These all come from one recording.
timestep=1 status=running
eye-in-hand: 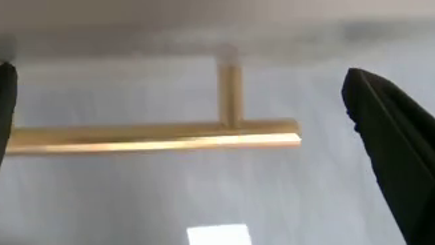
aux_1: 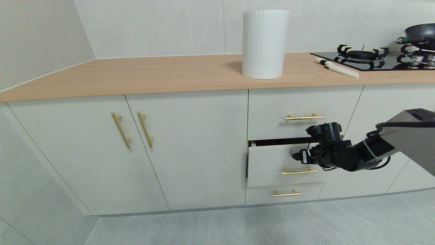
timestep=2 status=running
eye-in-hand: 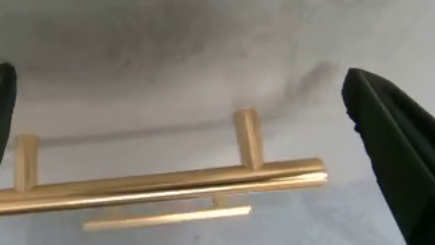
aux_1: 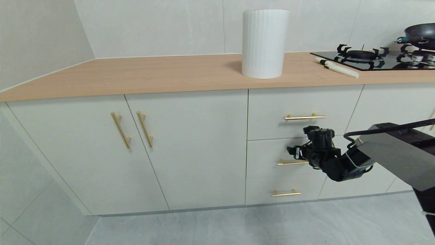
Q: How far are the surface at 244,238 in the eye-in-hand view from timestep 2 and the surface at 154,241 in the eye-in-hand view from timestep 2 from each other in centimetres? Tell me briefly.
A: Roughly 12.1 cm.
